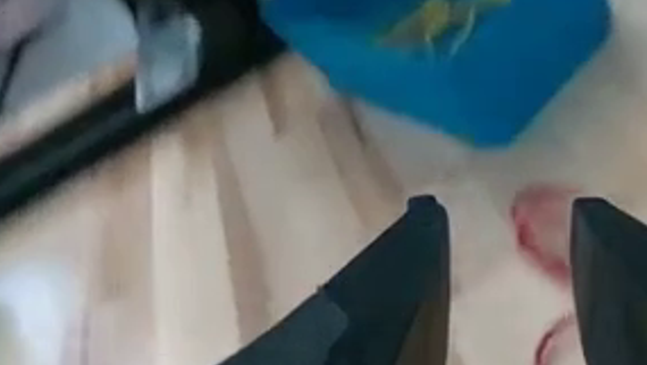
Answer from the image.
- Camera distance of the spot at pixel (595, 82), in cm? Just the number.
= 34.5
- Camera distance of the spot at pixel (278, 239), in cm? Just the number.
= 39.2
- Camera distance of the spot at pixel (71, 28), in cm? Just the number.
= 359.1
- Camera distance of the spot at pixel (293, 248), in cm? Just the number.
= 37.9
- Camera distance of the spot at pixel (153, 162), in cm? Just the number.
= 51.6
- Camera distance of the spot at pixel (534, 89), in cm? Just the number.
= 34.2
